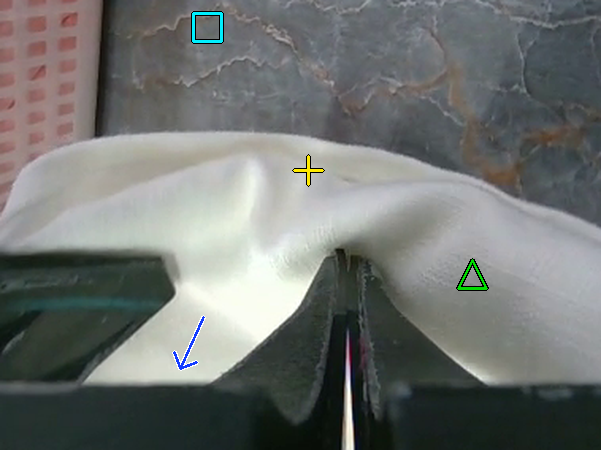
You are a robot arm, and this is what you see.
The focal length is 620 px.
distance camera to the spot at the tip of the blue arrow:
18 centimetres
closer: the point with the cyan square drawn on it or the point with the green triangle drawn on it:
The point with the green triangle drawn on it
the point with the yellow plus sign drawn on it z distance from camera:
15 centimetres
